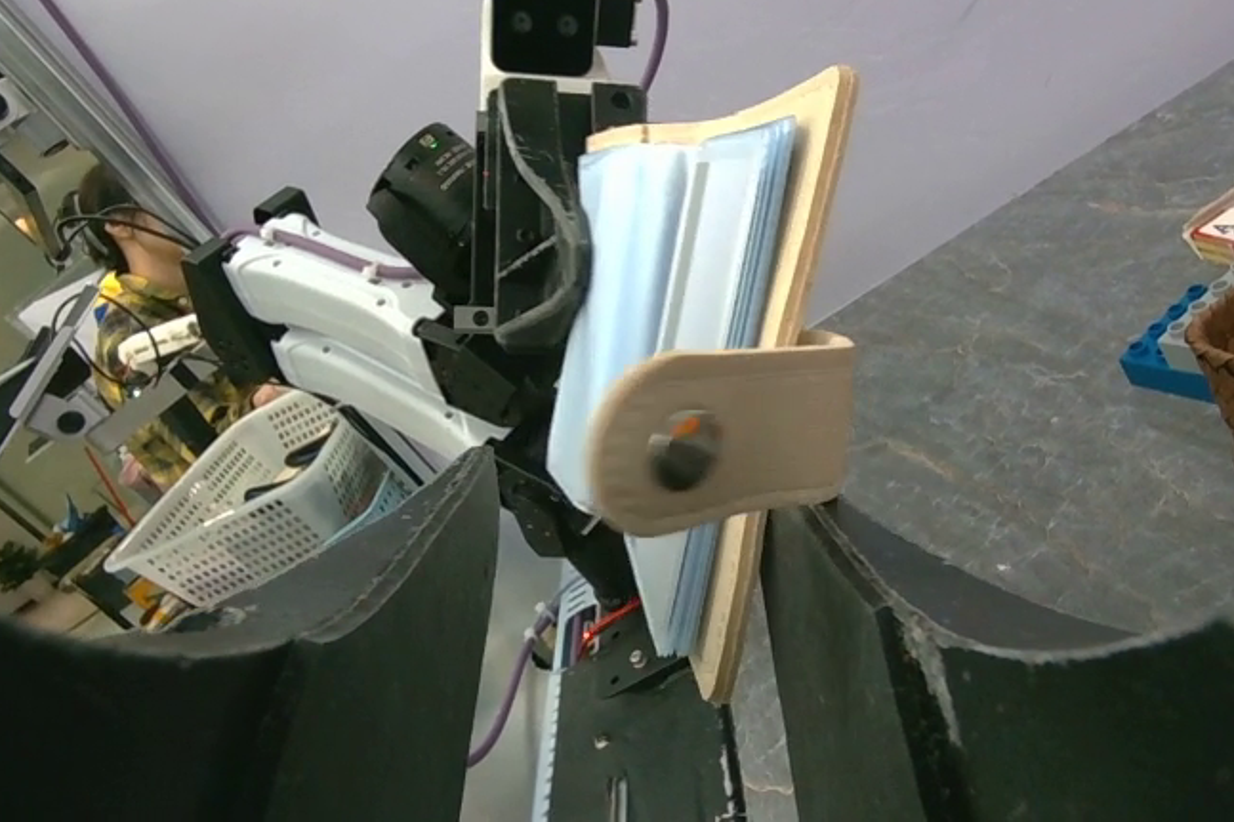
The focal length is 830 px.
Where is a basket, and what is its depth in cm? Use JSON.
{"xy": [214, 540], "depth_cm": 82.1}
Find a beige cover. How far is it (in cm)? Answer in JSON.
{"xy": [803, 374], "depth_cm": 9.8}
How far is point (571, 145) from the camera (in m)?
0.299
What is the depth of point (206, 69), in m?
0.727
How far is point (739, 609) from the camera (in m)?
0.137
